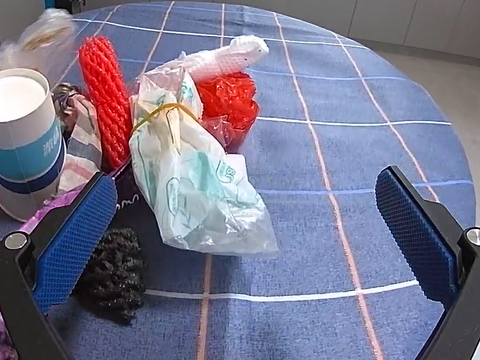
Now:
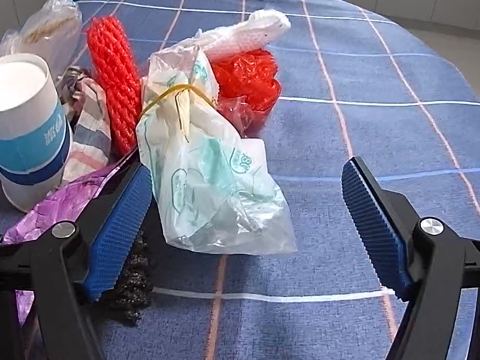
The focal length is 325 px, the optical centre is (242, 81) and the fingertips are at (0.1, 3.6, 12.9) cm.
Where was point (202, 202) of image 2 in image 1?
[194, 206]
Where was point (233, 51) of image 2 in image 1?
[215, 73]
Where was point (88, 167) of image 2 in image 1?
[82, 178]
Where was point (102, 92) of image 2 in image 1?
[93, 108]
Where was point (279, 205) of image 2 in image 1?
[261, 210]
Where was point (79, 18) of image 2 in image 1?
[73, 30]
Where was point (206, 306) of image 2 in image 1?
[195, 305]
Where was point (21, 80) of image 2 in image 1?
[22, 94]
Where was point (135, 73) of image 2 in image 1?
[124, 92]
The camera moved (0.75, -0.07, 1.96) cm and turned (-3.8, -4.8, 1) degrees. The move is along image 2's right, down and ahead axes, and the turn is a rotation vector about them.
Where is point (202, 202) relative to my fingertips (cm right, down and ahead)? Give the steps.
Match in image 1: (194, 206)
Lens distortion: small
Without the rotation = (194, 206) rotated by (3.8, 4.8, -1) degrees = (224, 181)
Disparity in x = 224 - 202 = 22 px
Pixels from centre = 224 - 242 = -18 px
Depth = (focal length * move right - pixels from centre * move ahead) / disparity = (325 * 0.75 - (-18) * 1.96) / 22 = (243.75 - (-35.28)) / 22 = 279.03 / 22 = 12.7 cm
Right of the camera: about -1.6 cm
Down from the camera: about 5.0 cm
From the fingertips = (right, down, depth) - fingertips = (-1.6, 5.0, 12.7) - (0.1, 3.6, 12.9) = (-1.7, 1.4, -0.2) cm
Between the fingers? maybe
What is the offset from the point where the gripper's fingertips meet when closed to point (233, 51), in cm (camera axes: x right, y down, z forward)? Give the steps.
Match in image 1: (215, 73)
Lens distortion: small
Without the rotation = (215, 73) rotated by (3.8, 4.8, -1) degrees = (242, 52)
Disparity in x = 242 - 233 = 9 px, too small to triangulate
Estimated depth: about 27.0 cm
Right of the camera = (x - centre x) * depth / focal length = (233 - 242) * 27.0 / 325 = -0.7 cm
Down from the camera = (y - centre y) * depth / focal length = (51 - 81) * 27.0 / 325 = -2.5 cm
From the fingertips = (right, down, depth) - fingertips = (-0.7, -2.5, 27.0) - (0.1, 3.6, 12.9) = (-0.8, -6.1, 14.1) cm
Between the fingers? no
